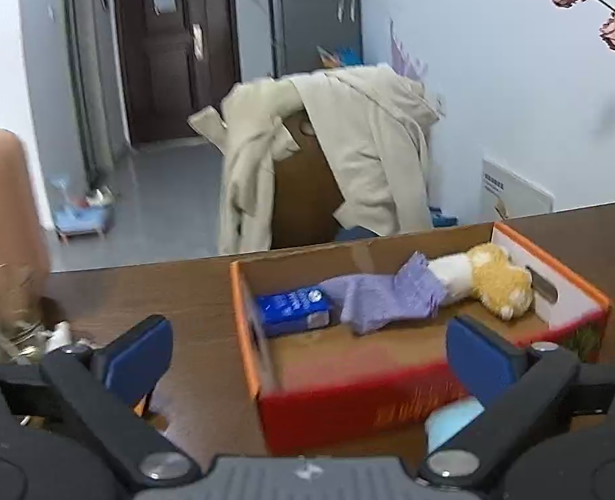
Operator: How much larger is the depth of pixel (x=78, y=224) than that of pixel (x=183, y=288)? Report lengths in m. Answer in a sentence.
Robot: It's 2.00 metres deeper.
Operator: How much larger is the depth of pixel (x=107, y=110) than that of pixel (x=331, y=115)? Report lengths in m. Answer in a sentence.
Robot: It's 2.79 metres deeper.
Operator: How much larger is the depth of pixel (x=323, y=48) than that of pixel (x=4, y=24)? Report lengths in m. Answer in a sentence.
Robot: It's 0.82 metres deeper.
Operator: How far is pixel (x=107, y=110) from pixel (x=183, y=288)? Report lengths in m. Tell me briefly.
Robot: 3.89 metres or so.
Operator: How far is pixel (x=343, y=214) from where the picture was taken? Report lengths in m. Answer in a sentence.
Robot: The camera is 1.20 metres from pixel (x=343, y=214).
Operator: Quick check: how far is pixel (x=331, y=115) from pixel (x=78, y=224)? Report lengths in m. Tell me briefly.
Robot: Roughly 2.03 metres.
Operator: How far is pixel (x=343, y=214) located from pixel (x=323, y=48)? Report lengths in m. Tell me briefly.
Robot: Around 2.06 metres.
